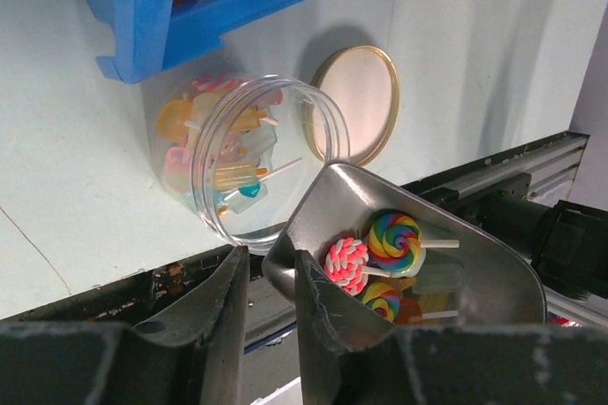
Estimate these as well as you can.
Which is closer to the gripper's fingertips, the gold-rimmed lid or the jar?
jar
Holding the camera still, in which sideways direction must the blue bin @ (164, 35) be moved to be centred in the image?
right
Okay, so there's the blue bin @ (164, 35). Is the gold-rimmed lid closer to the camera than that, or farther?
farther
